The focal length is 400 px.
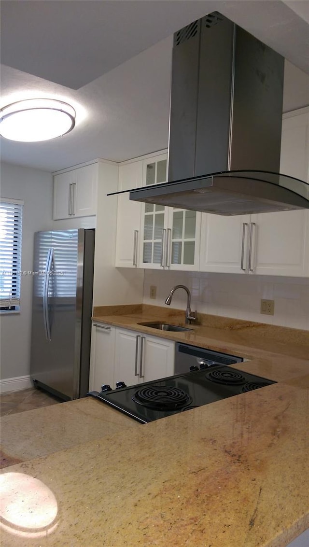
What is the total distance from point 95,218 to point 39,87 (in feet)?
5.22

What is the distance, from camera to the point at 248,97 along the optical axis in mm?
1467

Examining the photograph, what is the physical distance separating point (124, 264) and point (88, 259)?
352 millimetres

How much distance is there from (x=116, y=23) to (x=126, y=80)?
0.78 m

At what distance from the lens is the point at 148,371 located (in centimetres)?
312

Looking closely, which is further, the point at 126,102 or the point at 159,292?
the point at 159,292

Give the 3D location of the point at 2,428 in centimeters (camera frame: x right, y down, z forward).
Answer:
(-45, 45, 118)

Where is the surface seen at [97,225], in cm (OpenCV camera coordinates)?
(-53, -44, 372)

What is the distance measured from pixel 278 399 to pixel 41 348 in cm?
309

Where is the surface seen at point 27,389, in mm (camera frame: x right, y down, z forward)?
(-1323, 1210, 4191)

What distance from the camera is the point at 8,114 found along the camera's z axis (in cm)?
256

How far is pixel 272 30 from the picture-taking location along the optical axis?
133cm

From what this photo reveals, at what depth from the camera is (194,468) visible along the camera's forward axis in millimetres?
891

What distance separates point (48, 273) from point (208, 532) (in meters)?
3.44

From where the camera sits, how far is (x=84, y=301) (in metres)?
3.66

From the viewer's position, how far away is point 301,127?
94.4 inches

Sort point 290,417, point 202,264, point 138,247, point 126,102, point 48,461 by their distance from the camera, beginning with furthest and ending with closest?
point 138,247 → point 202,264 → point 126,102 → point 290,417 → point 48,461

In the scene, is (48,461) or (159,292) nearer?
(48,461)

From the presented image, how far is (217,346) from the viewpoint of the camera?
2529 mm

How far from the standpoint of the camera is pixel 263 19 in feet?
4.17

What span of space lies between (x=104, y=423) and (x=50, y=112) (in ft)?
6.57

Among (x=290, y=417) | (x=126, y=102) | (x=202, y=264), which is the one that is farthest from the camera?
(x=202, y=264)

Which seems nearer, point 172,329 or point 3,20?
point 3,20
